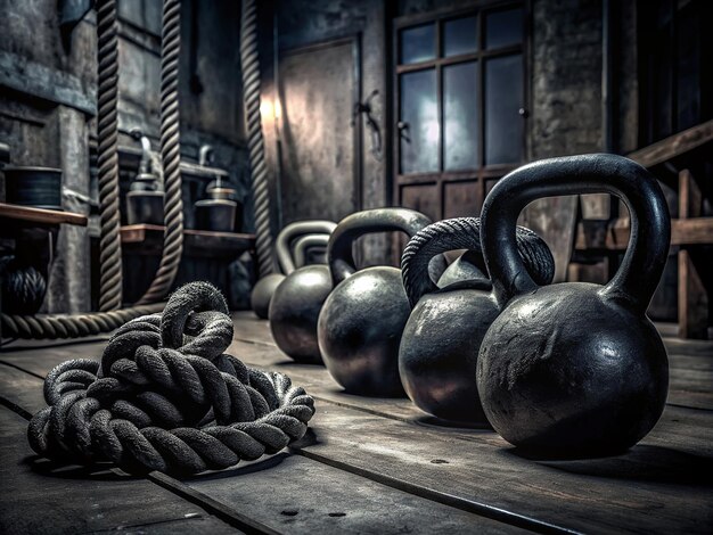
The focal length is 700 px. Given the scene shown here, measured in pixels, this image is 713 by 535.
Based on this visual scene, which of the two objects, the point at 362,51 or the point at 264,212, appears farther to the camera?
the point at 362,51

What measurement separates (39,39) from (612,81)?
4.73 m

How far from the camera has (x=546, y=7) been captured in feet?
22.2

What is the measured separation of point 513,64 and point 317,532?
6.66 meters

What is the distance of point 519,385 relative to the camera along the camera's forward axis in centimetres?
145

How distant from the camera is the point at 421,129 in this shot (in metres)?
7.55

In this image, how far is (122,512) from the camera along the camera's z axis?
1.16 meters

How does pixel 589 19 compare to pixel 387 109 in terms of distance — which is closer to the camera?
pixel 589 19

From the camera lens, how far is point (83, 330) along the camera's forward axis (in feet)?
13.1

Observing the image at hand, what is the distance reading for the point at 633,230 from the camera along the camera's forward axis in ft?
4.82

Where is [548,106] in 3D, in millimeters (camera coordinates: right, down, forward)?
(1843, -1548, 6734)

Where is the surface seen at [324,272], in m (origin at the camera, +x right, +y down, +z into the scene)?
(-0.14, 0.02, 3.12)

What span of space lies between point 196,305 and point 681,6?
528 centimetres

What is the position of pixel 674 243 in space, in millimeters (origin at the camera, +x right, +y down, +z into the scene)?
(1851, -142, 4078)

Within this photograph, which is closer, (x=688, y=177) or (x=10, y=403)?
(x=10, y=403)

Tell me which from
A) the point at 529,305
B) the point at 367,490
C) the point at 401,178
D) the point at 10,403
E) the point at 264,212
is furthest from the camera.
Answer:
the point at 401,178

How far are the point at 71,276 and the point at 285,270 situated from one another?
1682 millimetres

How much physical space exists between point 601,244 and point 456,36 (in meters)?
3.46

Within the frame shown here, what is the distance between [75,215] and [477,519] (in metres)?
3.71

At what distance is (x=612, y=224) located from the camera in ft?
15.4

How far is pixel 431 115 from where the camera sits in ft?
24.6

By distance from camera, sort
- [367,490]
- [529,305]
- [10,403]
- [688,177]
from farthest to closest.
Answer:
1. [688,177]
2. [10,403]
3. [529,305]
4. [367,490]

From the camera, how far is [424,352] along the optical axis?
6.02 feet
